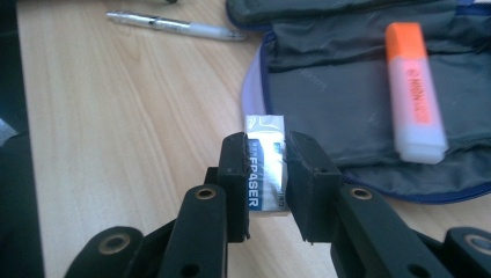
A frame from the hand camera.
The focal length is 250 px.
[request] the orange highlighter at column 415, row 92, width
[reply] It measures about 1.0 inches.
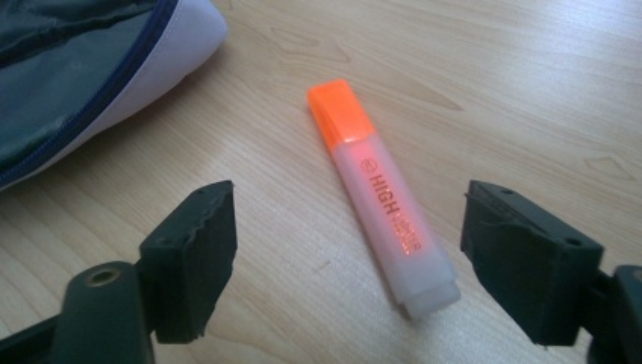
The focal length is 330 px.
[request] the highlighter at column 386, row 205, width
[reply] It measures about 1.0 inches.
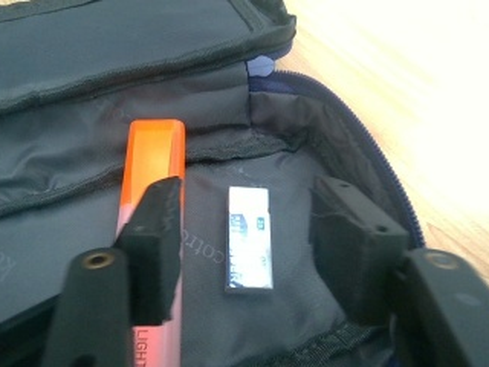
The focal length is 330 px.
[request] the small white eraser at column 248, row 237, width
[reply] It measures about 0.6 inches.
